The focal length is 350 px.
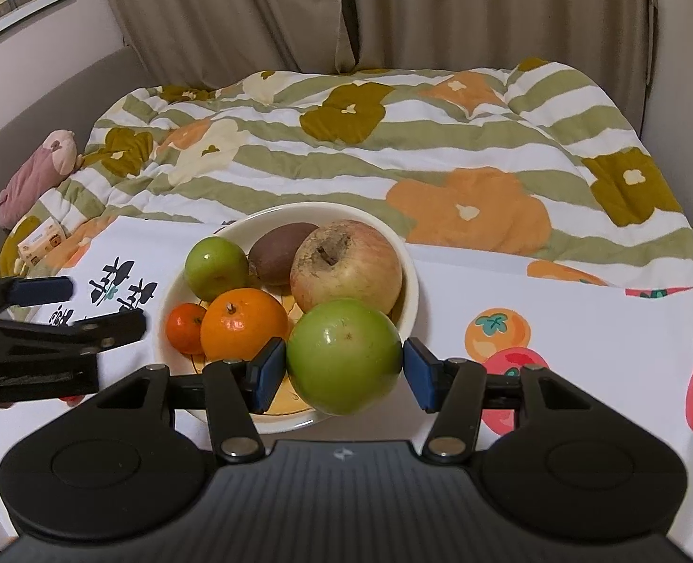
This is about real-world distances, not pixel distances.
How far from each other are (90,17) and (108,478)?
1.91 metres

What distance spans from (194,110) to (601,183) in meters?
1.32

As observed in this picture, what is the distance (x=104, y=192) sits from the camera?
34.16 inches

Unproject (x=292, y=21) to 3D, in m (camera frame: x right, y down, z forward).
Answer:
(-0.177, -0.863, 0.930)

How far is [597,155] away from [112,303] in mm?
898

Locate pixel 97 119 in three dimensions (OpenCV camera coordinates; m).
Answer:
(-1.027, -0.650, 1.064)

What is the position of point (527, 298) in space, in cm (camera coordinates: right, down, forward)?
(13.6, 1.4, 24.0)

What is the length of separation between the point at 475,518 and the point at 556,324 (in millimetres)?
223

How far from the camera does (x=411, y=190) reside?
609mm

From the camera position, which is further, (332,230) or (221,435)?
(332,230)

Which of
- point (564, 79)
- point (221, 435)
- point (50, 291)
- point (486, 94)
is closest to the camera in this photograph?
point (221, 435)

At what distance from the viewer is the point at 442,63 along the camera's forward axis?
101.1 centimetres

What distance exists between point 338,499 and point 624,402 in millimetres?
228

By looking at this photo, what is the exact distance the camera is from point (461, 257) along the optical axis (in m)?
0.30

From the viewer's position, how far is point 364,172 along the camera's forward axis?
2.222 ft

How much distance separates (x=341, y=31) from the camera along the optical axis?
0.89m

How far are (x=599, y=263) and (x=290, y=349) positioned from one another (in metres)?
0.49

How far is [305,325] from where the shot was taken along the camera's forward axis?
0.13m

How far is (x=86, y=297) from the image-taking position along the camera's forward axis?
0.34m

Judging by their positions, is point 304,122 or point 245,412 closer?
point 245,412

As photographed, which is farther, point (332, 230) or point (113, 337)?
point (332, 230)

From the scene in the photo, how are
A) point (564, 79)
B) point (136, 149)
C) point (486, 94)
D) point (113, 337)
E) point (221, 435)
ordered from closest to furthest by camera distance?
point (221, 435), point (113, 337), point (564, 79), point (486, 94), point (136, 149)

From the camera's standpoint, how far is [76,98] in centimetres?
96.3
